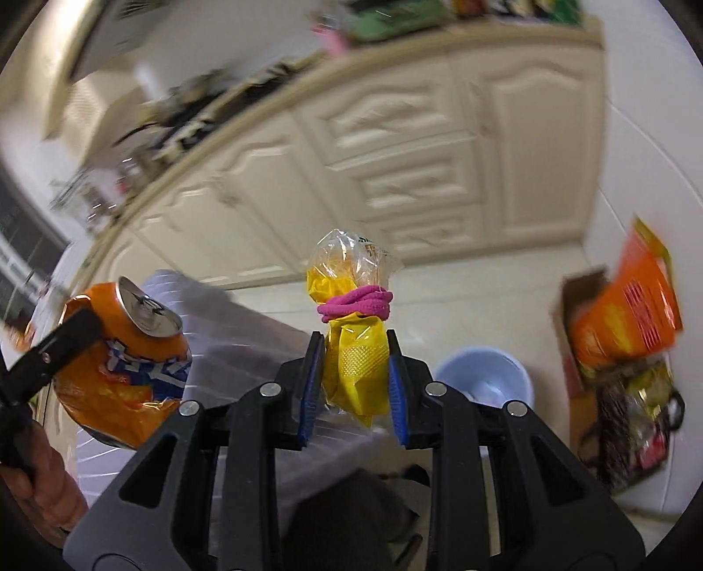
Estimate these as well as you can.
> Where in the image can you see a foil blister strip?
Not visible.
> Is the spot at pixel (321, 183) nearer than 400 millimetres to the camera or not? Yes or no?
No.
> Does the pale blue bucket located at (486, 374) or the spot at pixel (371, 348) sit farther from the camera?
The pale blue bucket located at (486, 374).
